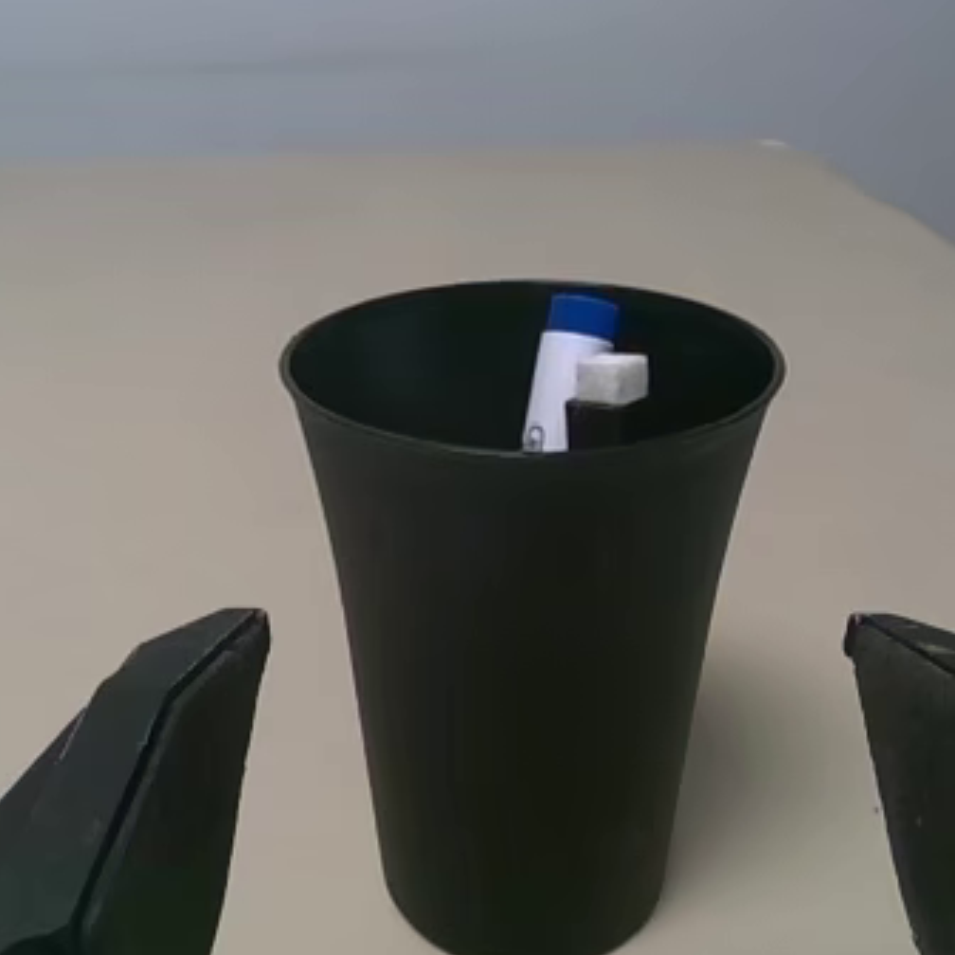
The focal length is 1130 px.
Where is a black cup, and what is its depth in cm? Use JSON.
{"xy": [530, 646], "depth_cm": 17.9}
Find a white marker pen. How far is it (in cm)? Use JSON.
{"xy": [552, 368], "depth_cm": 21.8}
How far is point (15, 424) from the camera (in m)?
0.471
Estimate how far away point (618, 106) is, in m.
1.346
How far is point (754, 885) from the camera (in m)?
0.234
